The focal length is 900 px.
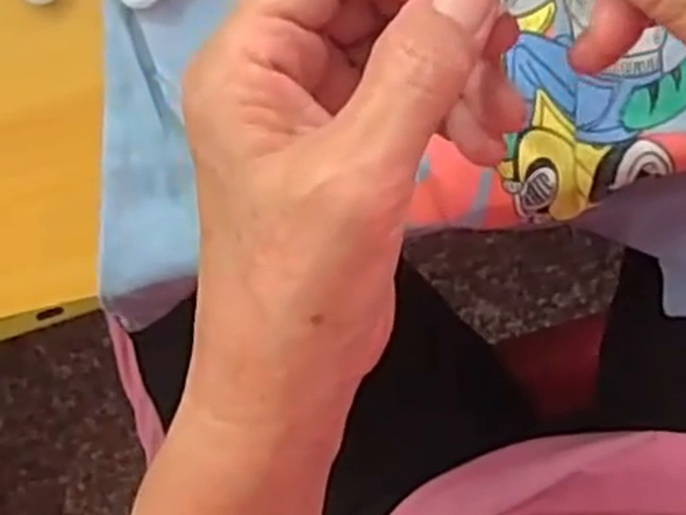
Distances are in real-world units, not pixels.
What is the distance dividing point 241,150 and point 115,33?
126 millimetres

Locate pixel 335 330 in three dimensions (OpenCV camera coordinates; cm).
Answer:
(-0.2, 1.7, 21.3)

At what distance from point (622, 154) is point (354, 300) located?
0.446ft

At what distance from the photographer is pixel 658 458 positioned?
375 mm

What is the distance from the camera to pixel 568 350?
1.717 feet

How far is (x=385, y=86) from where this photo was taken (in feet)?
0.67

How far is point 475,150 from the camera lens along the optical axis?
0.804ft

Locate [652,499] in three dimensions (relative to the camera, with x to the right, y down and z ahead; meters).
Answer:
(0.119, 0.093, 0.354)

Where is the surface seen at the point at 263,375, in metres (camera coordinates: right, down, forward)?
(-0.019, 0.028, 0.218)

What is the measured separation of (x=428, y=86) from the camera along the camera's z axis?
8.07 inches

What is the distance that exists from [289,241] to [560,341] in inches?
13.84

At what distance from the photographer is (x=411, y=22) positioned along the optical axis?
0.694 feet

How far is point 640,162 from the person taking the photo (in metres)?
0.30

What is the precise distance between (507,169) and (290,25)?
0.11 meters

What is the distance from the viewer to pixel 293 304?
0.690 ft

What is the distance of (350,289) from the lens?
210 mm
